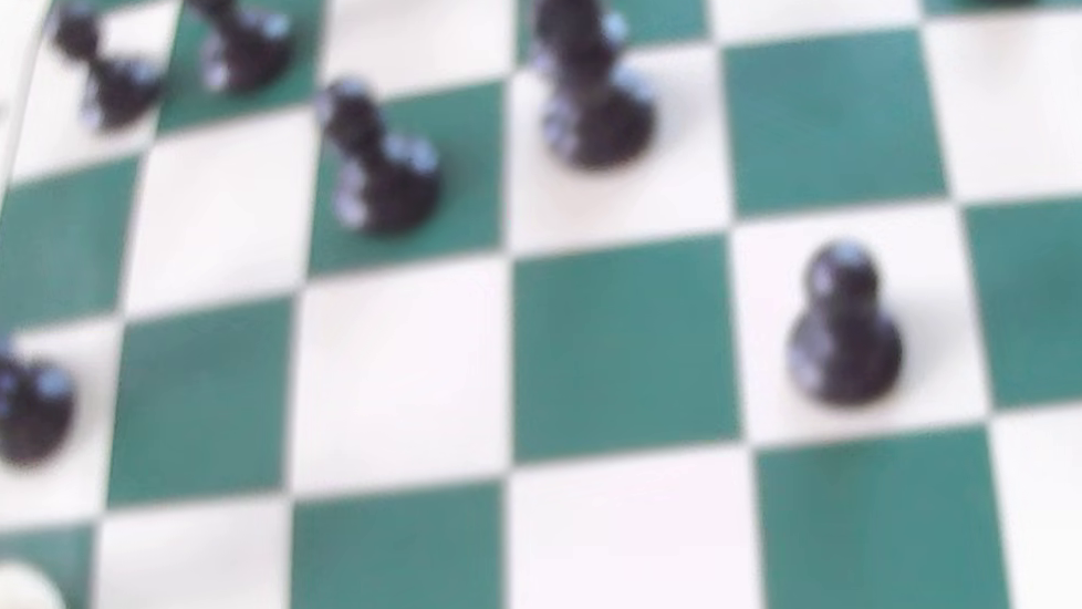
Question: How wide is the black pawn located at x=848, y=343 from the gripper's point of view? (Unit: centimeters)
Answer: Around 1.5 centimeters across.

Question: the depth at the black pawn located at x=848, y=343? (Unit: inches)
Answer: The camera is 7.9 inches from the black pawn located at x=848, y=343.

